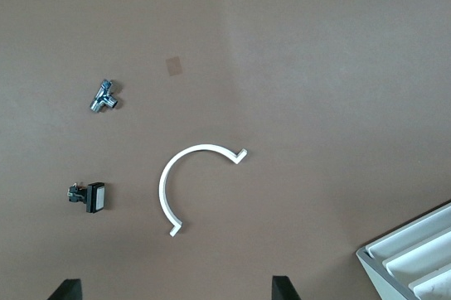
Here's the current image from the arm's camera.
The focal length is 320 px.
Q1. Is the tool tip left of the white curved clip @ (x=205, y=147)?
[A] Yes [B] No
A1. A

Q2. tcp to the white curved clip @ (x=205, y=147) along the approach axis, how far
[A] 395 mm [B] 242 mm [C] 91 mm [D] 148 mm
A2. A

